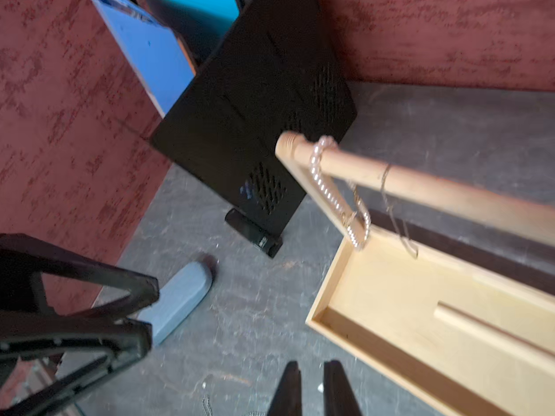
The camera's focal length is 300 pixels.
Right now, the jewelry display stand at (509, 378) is 339 mm from the gripper tips.
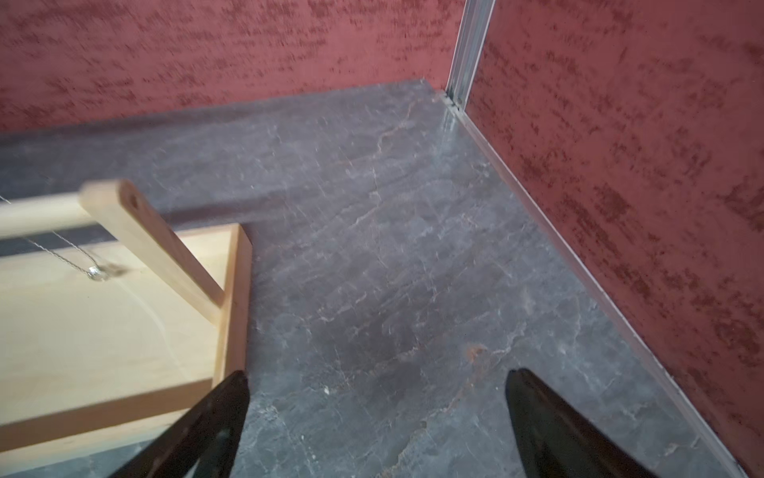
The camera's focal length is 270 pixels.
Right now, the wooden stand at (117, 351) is 254 mm from the gripper tips.
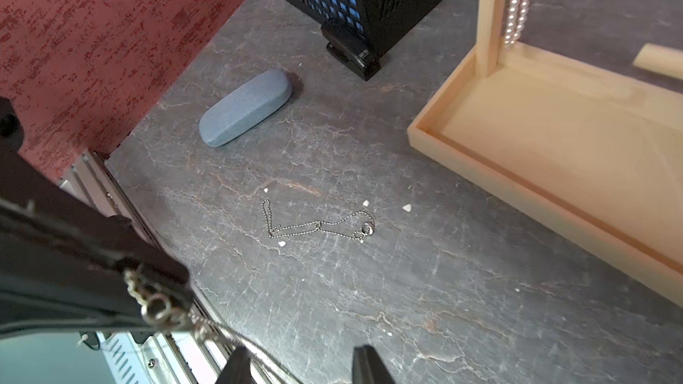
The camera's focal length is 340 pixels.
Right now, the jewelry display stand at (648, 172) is 397 mm from the gripper tips.
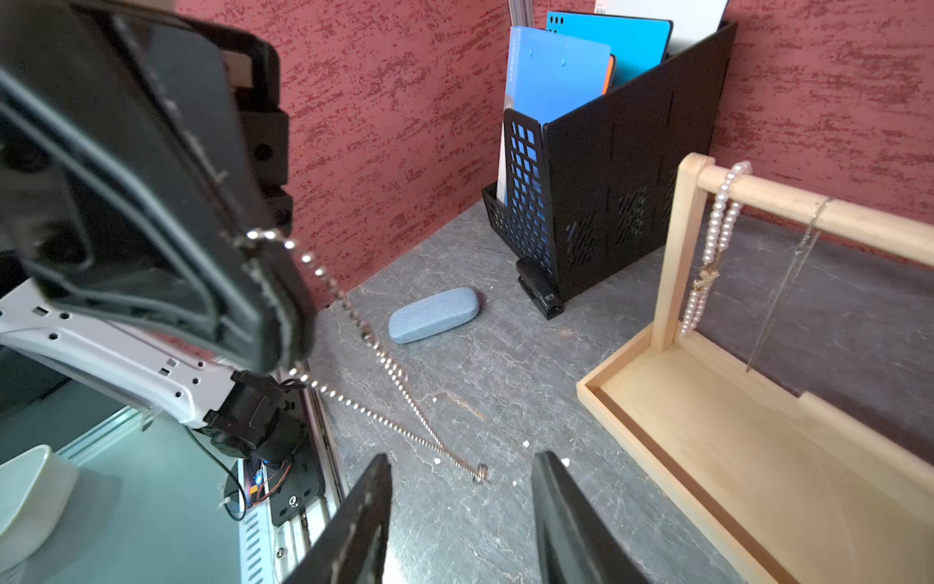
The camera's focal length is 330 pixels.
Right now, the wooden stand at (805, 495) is 400 mm from the gripper tips.
